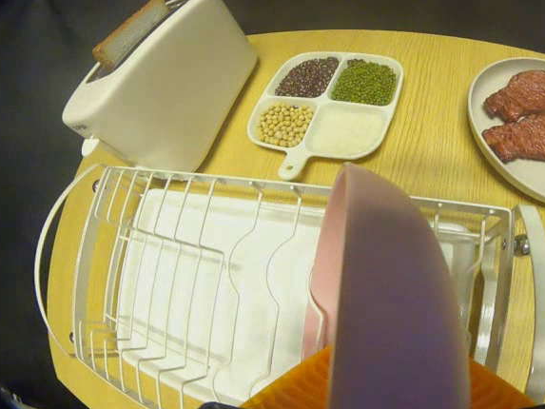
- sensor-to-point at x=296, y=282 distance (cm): 27
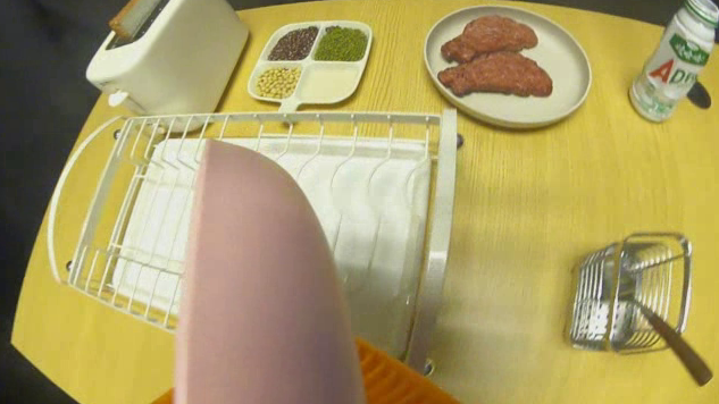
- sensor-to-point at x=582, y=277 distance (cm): 28
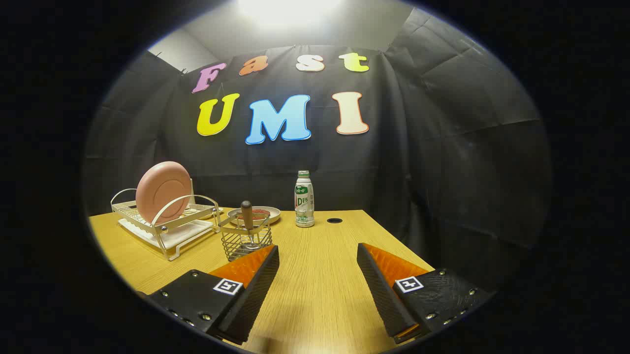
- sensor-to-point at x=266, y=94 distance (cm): 75
